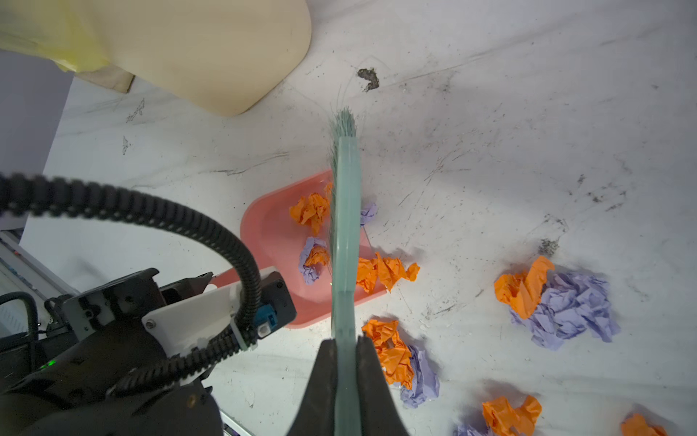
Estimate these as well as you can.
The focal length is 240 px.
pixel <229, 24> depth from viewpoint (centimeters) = 22.9
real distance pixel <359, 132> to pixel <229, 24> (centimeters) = 16.0
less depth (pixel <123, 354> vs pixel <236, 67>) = pixel <123, 354>
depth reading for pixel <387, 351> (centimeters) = 25.3
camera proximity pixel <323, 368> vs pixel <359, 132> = pixel <323, 368>
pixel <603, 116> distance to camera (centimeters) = 23.3
